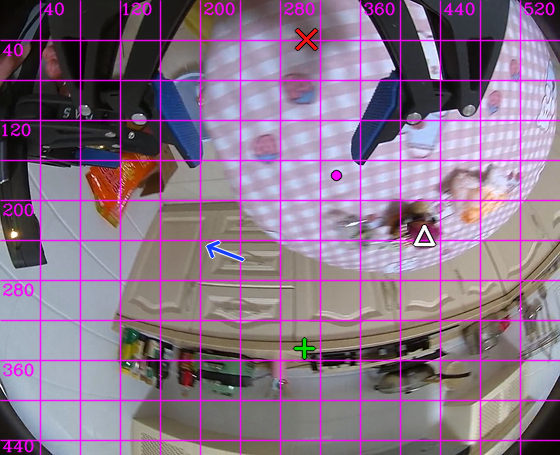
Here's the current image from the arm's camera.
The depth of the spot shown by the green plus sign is 66 cm.
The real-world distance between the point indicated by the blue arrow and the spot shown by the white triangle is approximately 93 cm.
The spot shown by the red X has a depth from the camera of 12 cm.
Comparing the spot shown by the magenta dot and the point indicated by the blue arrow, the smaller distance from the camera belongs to the spot shown by the magenta dot.
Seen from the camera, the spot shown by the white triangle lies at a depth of 21 cm.
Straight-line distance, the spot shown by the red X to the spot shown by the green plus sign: 80 cm.
